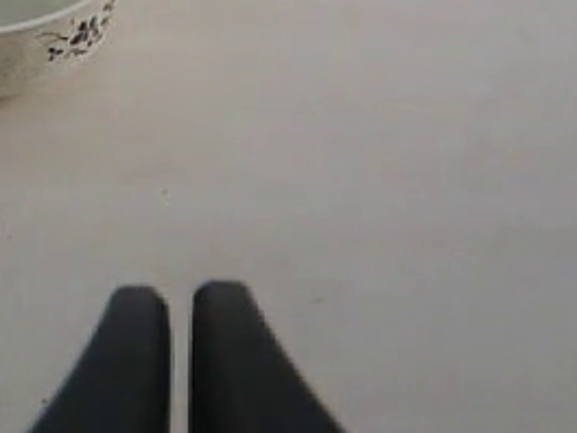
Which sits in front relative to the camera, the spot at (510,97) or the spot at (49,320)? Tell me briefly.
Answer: Looks like the spot at (49,320).
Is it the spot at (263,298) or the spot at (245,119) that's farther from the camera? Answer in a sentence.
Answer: The spot at (245,119) is deeper.
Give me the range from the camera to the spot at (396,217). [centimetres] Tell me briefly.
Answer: 37.8 centimeters from the camera.
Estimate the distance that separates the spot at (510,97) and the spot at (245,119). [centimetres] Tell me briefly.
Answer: Roughly 10.4 centimeters.
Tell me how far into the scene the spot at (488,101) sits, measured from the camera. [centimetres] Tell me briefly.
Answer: Approximately 42.7 centimeters.
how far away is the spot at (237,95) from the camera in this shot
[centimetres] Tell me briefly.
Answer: Close to 42.3 centimeters.
